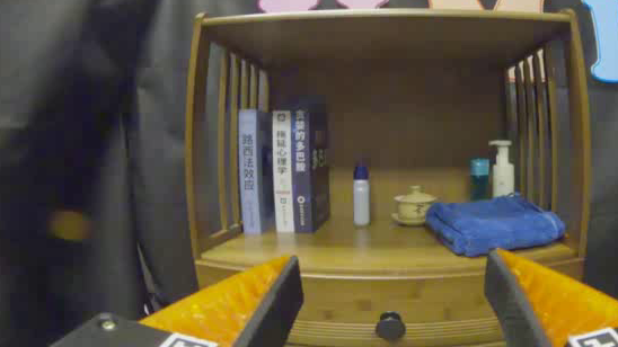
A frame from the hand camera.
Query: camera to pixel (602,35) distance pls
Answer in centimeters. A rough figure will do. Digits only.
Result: 69
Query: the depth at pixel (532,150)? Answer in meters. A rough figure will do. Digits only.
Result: 0.58
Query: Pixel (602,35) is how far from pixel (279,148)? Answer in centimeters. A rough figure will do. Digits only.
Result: 90
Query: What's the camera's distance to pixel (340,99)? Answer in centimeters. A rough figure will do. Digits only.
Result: 80
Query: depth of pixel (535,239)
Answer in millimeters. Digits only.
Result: 439
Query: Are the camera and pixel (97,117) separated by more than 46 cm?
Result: Yes.
